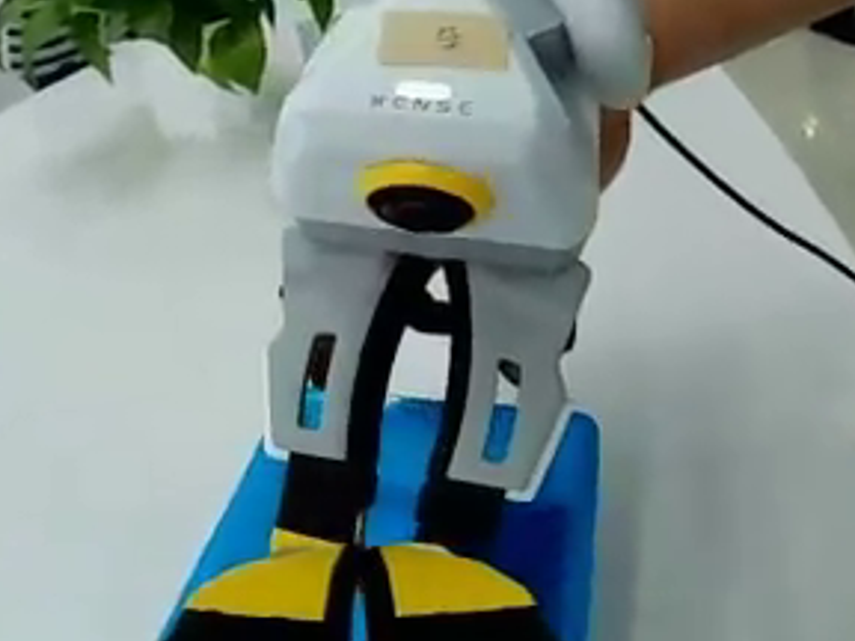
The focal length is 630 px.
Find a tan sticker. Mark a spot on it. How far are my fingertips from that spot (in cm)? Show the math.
Where the fingertips would meet: pixel (371, 556), depth ≈ 11.6 cm
Tan sticker: pixel (417, 37), depth ≈ 11.6 cm
Forward = object depth − fingertip depth = 11.6 − 11.6 = 0.0 cm
Right of the fingertips ≈ 0.9 cm
Down from the fingertips ≈ -10.3 cm
Straight-line distance = √(forward² + right² + down²) = √(0.0² + 0.9² + (-10.3)²) = 10.3 cm
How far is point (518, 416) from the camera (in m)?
0.16
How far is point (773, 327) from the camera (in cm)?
30.5
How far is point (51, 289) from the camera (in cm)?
44.5
